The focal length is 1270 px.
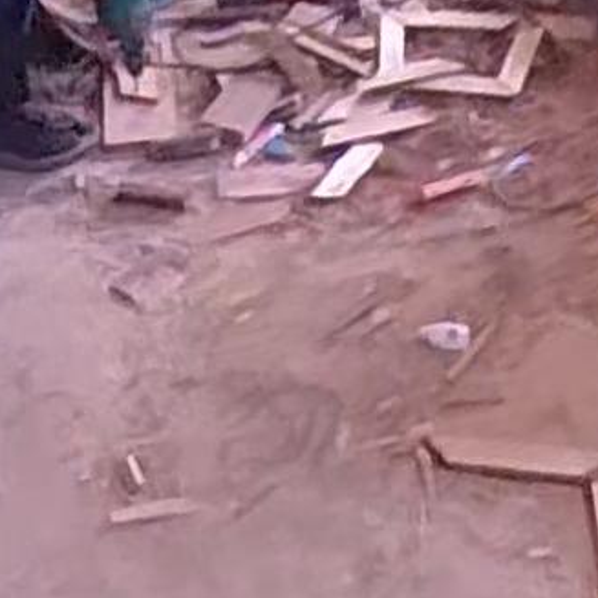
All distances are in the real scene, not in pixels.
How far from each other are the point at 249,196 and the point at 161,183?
127 mm

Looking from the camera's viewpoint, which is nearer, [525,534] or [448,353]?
[525,534]

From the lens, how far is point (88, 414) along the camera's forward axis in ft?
4.841

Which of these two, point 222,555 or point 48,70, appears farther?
point 48,70

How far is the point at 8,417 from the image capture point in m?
1.459

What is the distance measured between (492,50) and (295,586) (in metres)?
0.945

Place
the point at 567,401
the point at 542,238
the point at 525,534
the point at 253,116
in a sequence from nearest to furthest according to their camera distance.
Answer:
the point at 525,534, the point at 567,401, the point at 542,238, the point at 253,116

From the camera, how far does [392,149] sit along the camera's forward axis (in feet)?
5.743

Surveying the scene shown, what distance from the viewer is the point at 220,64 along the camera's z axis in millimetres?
1911

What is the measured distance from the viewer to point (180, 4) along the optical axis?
2064 millimetres

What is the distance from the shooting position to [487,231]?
1632 mm

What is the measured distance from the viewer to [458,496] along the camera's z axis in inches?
53.03

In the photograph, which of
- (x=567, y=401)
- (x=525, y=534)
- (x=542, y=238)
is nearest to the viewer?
(x=525, y=534)

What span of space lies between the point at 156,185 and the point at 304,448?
51.1 cm

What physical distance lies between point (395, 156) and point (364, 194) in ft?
0.276

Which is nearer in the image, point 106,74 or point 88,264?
point 88,264

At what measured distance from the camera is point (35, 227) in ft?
5.583

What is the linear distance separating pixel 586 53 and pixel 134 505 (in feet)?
3.304

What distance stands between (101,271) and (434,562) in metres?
0.604

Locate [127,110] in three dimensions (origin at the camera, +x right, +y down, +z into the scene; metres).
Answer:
(-0.258, -0.282, 1.877)

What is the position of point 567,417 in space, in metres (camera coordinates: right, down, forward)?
(0.295, 0.130, 1.413)

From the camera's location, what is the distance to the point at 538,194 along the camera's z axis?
167.5 centimetres

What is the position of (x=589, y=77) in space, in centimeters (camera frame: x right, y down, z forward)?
(42.7, -32.6, 185.5)
